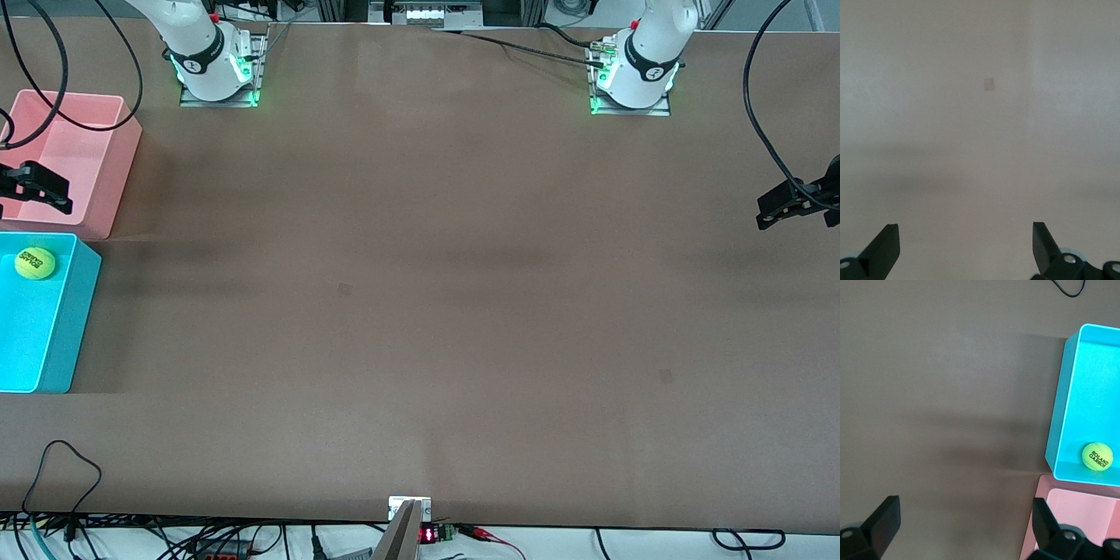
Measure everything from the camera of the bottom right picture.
In the gripper's forward direction, the gap from the tips to the blue bin at pixel 1060,425 measures 320 millimetres.
The off-center distance of the blue bin at pixel 1060,425 from the gripper centerline is 180 millimetres to the right.
In the wrist camera image, the vertical offset of the blue bin at pixel 1060,425 from the gripper's pointing line is 13 millimetres up.
